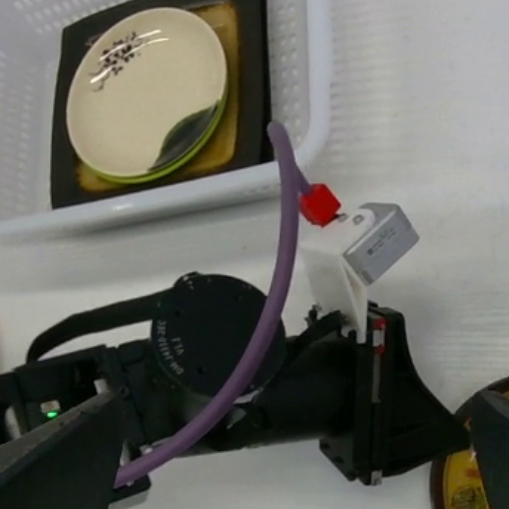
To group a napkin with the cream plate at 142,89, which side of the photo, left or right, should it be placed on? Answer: left
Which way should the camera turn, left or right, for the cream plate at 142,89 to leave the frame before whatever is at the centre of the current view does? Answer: right
